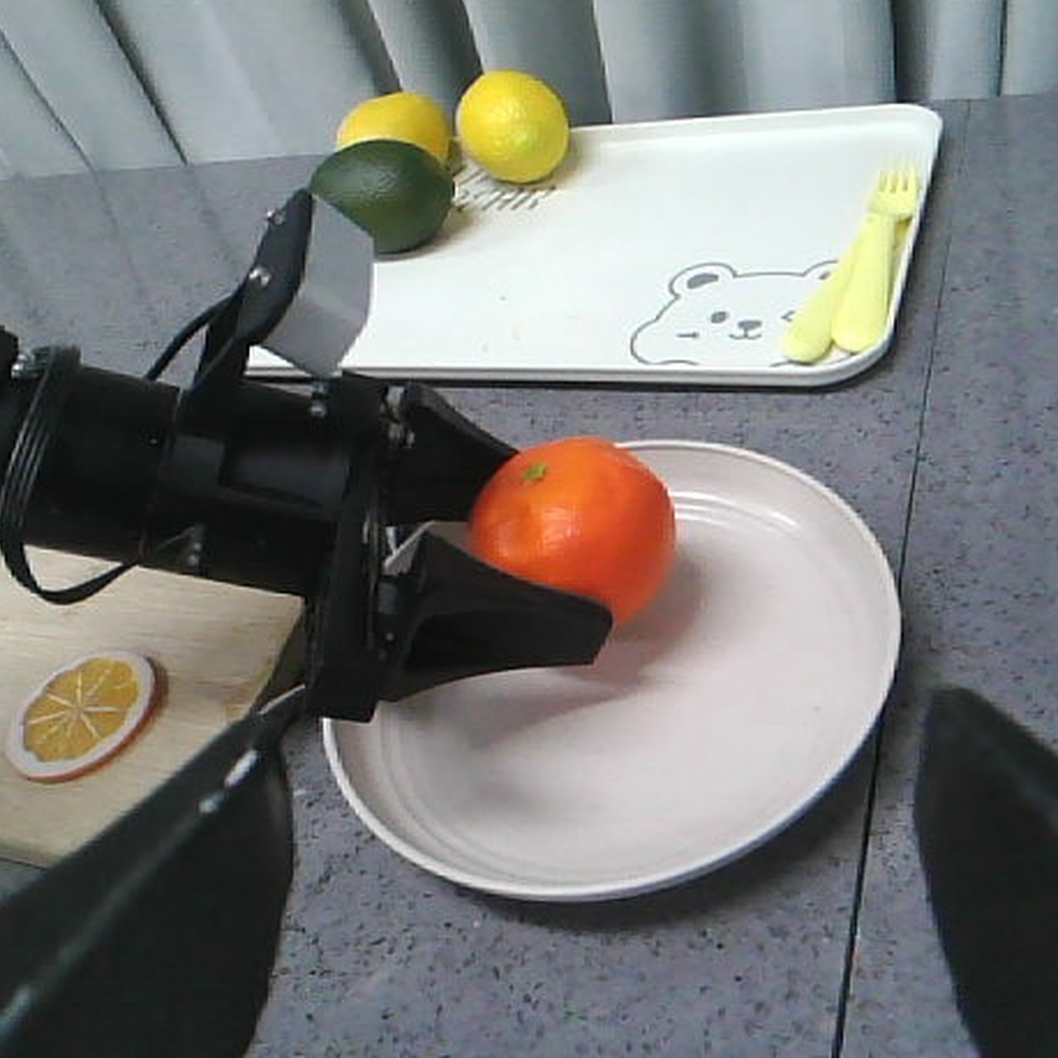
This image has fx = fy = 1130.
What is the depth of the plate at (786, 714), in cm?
37.5
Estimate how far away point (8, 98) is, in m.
0.899
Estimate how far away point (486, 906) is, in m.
0.344
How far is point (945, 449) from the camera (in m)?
0.453
